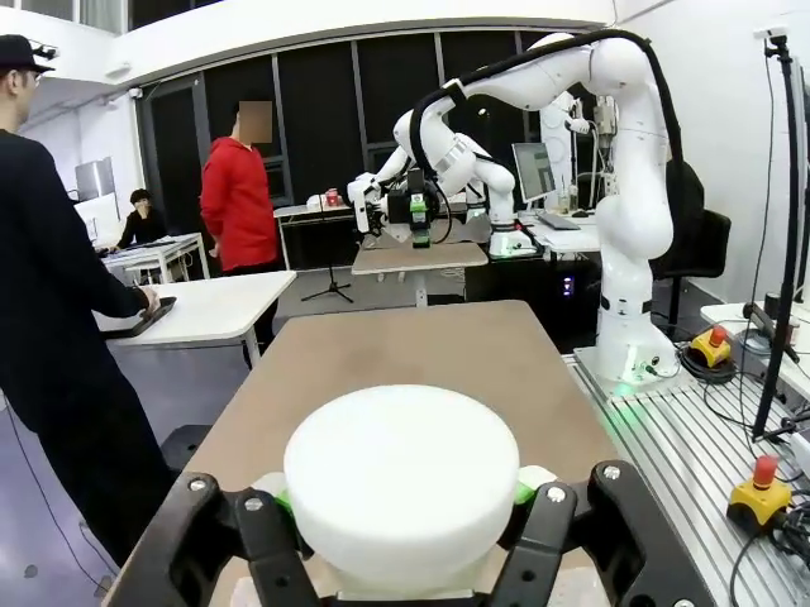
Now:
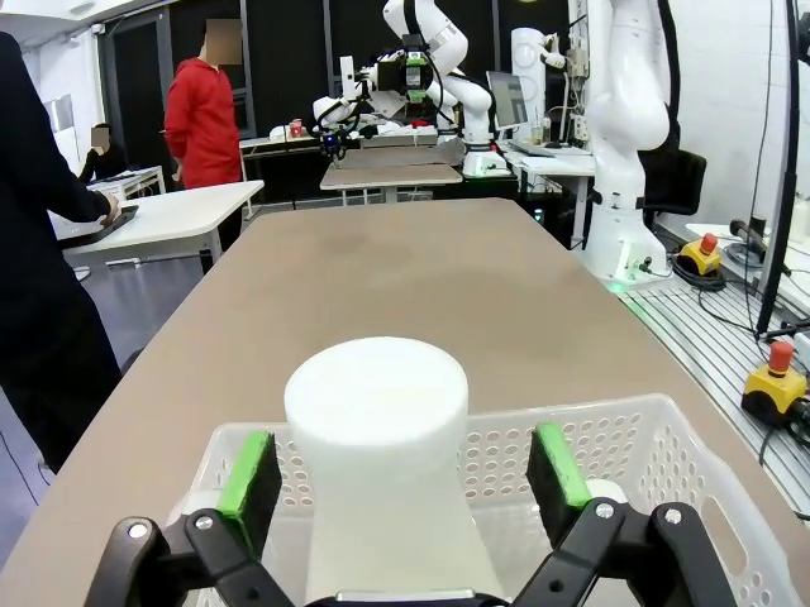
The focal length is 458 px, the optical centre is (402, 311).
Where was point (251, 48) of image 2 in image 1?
[285, 117]
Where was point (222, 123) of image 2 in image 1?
[257, 202]
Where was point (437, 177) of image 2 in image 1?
[464, 259]
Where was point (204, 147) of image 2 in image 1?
[240, 226]
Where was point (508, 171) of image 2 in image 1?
[533, 249]
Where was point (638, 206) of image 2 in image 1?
[645, 310]
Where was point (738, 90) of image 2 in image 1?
[761, 143]
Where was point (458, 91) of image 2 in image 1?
[483, 173]
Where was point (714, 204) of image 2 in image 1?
[741, 264]
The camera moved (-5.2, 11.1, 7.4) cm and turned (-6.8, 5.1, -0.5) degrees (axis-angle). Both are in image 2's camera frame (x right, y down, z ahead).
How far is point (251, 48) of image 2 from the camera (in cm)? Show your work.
Match in image 1: (285, 117)
Lens distortion: too large to triangulate
Depth ≈ 397.4 cm
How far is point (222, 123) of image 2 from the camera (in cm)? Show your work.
Match in image 1: (257, 202)
Lens distortion: too large to triangulate
Depth ≈ 212.8 cm
